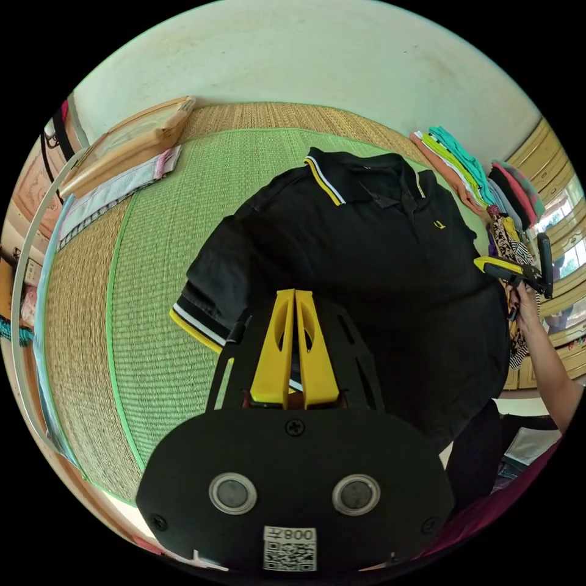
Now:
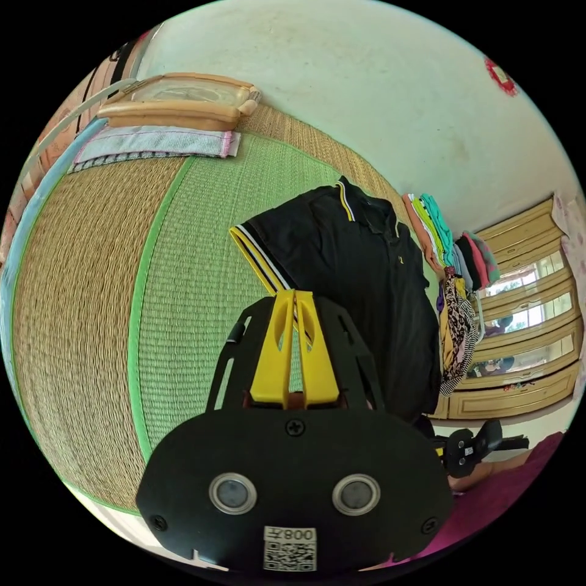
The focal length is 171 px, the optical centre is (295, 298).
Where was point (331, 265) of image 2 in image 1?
[301, 241]
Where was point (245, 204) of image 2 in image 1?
[184, 213]
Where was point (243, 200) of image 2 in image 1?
[182, 209]
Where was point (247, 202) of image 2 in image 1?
[186, 210]
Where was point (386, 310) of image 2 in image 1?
[414, 281]
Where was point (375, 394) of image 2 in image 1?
on the gripper
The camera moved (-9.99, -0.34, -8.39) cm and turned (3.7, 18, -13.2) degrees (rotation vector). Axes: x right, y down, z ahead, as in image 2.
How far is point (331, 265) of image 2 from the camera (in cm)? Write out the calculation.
In image 1: (301, 241)
Lens distortion: small
Corrected for the turn = (301, 241) rotated by (-3.7, -18, 13.2) degrees = (259, 248)
Parallax in x = 259 - 331 = -72 px
Pixels from centre = 259 - 295 = -36 px
Depth = (focal length * move right - pixels from centre * move ahead) / parallax = (171 * (-9.99) - (-36) * (-8.39)) / (-72) = (-1708.29 - 302.04) / (-72) = -2010.33 / (-72) = 27.9 cm
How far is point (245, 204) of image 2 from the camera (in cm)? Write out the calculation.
In image 1: (184, 213)
Lens distortion: too large to triangulate
Estimated depth ≈ 22.8 cm
